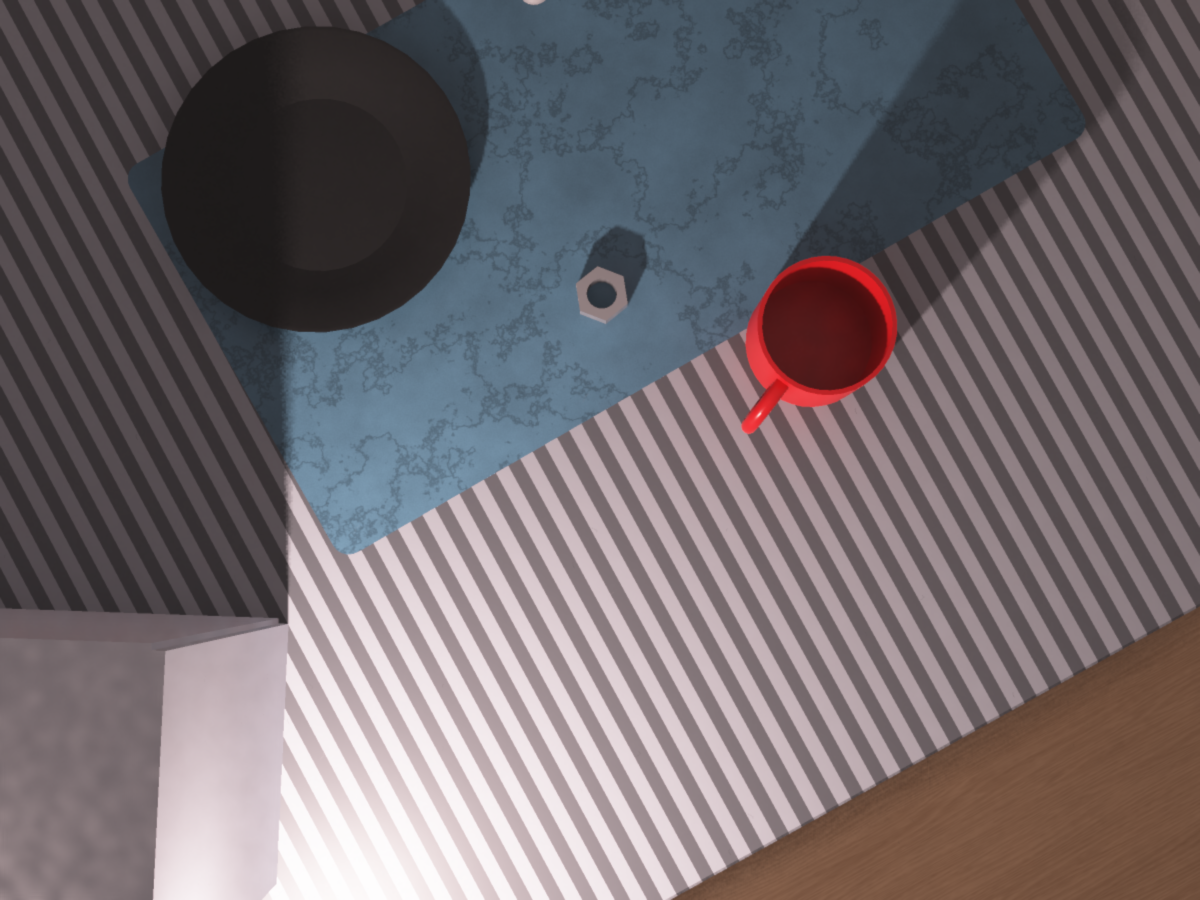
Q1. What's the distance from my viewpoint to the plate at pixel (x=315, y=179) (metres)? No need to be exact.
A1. 1.2 meters

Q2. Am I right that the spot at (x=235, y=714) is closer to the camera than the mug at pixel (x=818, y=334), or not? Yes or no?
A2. Yes

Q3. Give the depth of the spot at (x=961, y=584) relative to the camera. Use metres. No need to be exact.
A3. 1.2 meters

